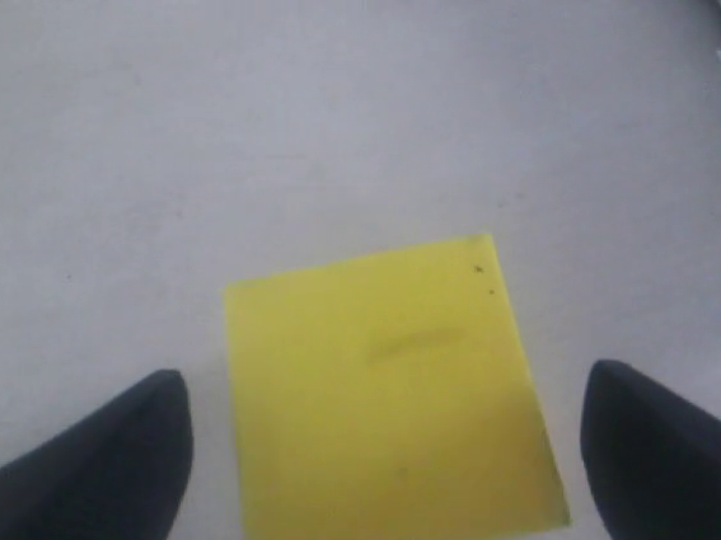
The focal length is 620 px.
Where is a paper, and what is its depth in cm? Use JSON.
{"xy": [392, 432], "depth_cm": 12.4}
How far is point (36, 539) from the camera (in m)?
0.070
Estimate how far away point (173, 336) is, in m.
0.197
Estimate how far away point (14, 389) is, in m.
0.194
